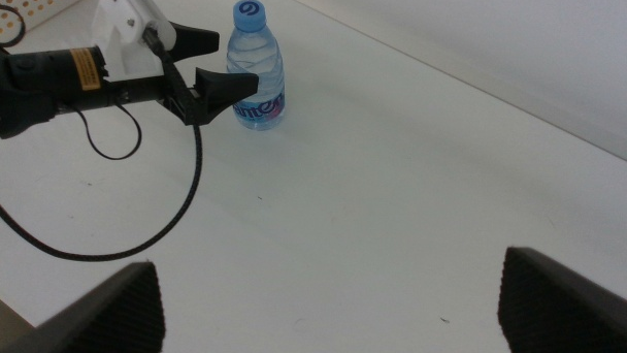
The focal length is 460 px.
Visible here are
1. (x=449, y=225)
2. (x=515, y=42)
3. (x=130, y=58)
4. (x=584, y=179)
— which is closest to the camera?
(x=130, y=58)

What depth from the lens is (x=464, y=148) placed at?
602 mm

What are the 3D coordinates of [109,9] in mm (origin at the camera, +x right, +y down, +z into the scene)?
(-168, -137, 384)

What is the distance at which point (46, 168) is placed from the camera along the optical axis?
0.54 meters

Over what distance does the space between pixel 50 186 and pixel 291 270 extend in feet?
0.96

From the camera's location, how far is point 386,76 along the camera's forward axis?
2.147 ft

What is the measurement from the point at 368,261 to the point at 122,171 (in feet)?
0.99

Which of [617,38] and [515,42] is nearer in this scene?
[617,38]

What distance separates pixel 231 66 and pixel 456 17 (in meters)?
0.33

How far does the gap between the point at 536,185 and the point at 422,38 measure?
0.28 metres

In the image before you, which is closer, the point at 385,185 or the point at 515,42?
the point at 385,185

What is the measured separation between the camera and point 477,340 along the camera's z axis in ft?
1.58

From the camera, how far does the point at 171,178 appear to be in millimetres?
544

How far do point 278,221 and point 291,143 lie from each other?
108 mm

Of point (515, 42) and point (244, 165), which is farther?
point (515, 42)

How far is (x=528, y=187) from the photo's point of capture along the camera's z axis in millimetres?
580

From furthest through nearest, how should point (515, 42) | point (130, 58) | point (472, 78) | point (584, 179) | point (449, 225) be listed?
point (472, 78), point (515, 42), point (584, 179), point (449, 225), point (130, 58)

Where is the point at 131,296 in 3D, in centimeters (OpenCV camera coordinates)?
(-4.0, 2.7, 10.3)

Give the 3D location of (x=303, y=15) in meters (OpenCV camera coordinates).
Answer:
(-0.015, -0.240, 0.700)

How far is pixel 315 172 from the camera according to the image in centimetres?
56.5

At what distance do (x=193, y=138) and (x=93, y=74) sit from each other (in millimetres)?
191

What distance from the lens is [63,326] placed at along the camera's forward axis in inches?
3.38

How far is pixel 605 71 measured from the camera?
60.2 cm
